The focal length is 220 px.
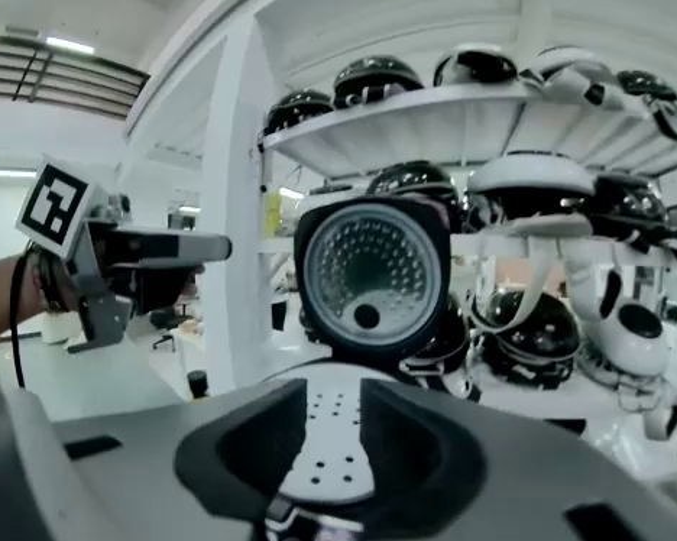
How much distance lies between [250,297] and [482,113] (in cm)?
107.1

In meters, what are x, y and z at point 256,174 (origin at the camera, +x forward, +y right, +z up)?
(0.811, -0.330, 0.390)

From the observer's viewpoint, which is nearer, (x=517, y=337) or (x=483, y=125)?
(x=517, y=337)

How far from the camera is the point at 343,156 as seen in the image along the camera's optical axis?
38.02 inches

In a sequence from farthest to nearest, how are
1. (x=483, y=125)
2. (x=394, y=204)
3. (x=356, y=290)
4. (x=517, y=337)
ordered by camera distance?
(x=483, y=125) → (x=517, y=337) → (x=356, y=290) → (x=394, y=204)

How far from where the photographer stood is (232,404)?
0.066 meters

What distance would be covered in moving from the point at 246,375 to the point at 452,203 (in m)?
1.013

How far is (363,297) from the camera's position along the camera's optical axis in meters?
0.365

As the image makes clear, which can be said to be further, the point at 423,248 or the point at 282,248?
the point at 282,248

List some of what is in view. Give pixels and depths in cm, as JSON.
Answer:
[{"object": "lid", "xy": [371, 277], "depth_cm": 35.2}]

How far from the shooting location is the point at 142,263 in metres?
0.132

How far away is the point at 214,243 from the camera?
0.175m

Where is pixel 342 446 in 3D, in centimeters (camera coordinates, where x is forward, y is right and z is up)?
(22.9, 0.5, -21.9)

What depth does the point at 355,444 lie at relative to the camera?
0.231 m

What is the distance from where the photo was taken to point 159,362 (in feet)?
7.086

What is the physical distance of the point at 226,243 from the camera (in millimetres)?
183

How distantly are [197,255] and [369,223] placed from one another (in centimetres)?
24.1

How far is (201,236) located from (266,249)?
66.6 centimetres
